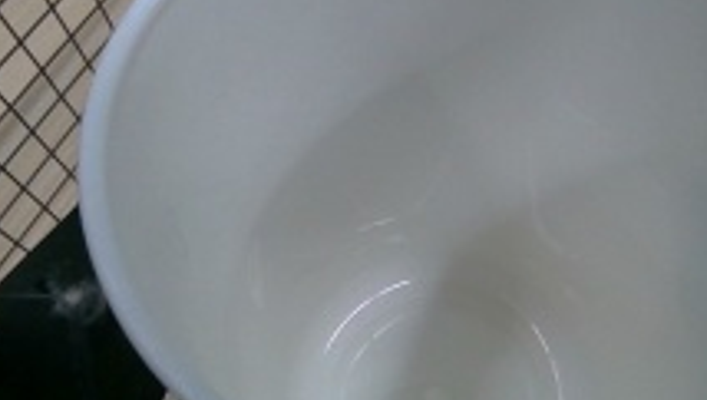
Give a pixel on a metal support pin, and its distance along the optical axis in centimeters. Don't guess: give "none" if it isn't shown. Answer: none
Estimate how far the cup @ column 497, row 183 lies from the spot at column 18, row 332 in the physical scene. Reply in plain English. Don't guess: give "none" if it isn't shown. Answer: Looks like 6.4 cm.
